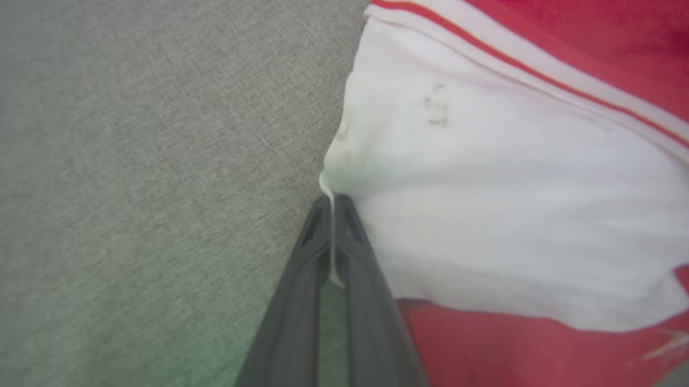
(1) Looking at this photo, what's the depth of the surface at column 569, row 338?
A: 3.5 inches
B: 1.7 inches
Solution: A: 3.5 inches
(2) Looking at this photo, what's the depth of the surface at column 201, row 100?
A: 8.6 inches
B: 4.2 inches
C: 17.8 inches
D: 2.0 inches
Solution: B: 4.2 inches
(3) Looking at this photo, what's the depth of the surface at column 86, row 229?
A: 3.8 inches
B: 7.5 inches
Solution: A: 3.8 inches
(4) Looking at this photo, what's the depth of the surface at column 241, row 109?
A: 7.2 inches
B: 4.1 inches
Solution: B: 4.1 inches
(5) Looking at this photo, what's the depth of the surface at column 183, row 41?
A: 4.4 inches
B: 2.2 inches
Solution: A: 4.4 inches
